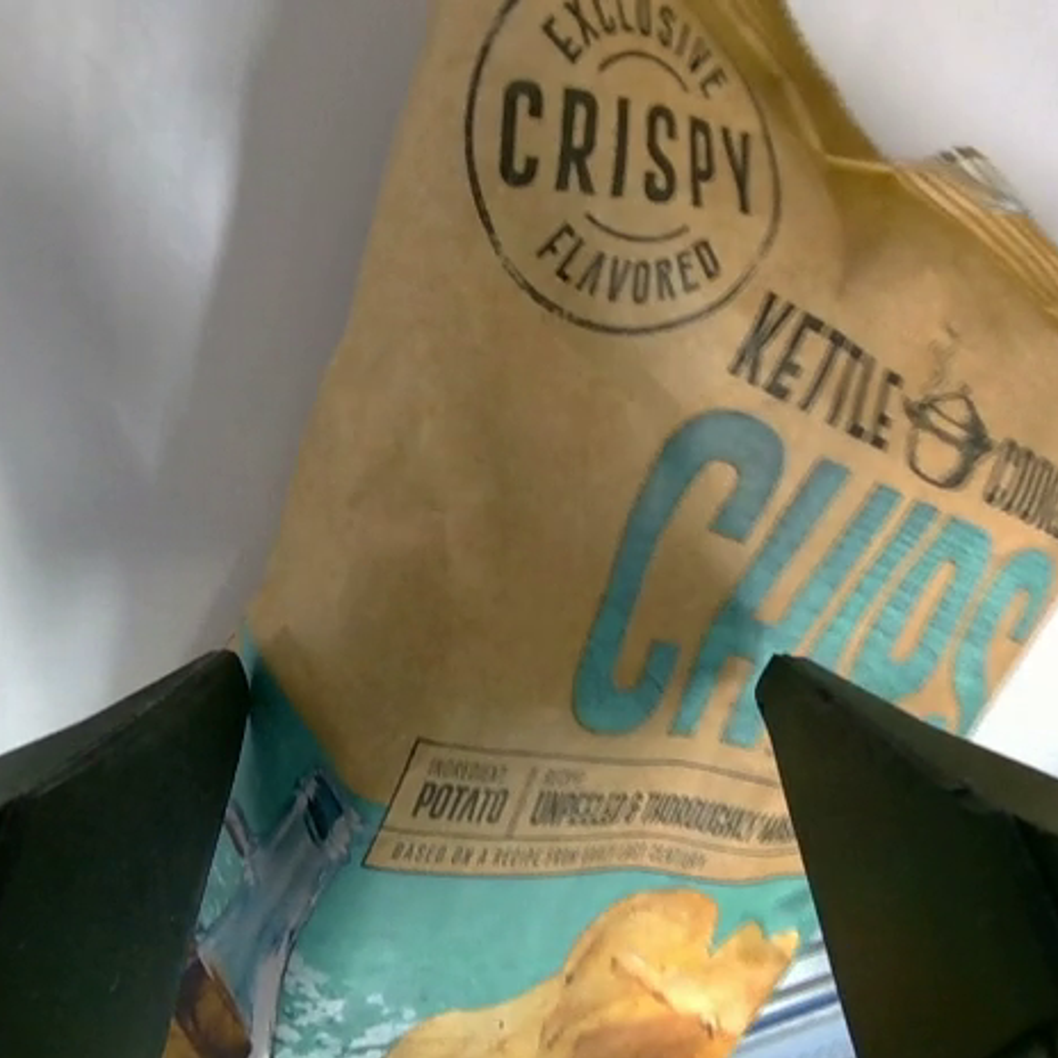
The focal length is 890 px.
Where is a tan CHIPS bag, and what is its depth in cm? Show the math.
Location: (707, 388)
Edges: (283, 988), (859, 134)
Size in the image = sqrt((859 - 283)^2 + (988 - 134)^2) = 1030 px
Actual size ≈ 15.8 cm
Distance from the camera = focal length * actual size / size in the image = 890 * 15.8 / 1030 = 13.7 cm
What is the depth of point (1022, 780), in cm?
9.0
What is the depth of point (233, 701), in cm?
13.8
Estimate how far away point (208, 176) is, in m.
0.137
